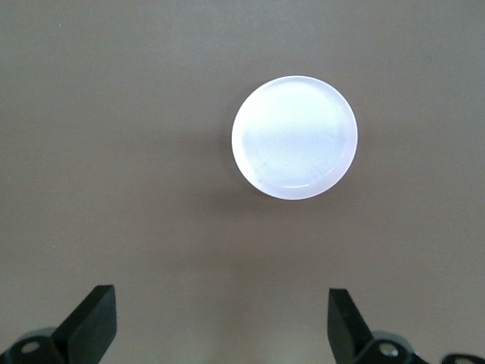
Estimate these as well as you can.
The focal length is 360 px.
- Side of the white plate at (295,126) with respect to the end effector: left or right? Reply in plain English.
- The white plate at (295,126) lies to the gripper's right.
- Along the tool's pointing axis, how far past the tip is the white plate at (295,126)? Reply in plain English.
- The white plate at (295,126) lies ahead of the gripper tips, along the gripper axis, by 39.0 cm.
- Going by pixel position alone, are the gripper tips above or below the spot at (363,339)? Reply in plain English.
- In the photo, the gripper tips are above the spot at (363,339).
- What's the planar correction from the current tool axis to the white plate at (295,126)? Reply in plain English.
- To center the white plate at (295,126) on the tool axis, the gripper moves 8.5 cm right and 7.3 cm up.
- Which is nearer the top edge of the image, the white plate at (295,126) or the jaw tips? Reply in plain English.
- The white plate at (295,126) is closer to the top edge than the jaw tips.
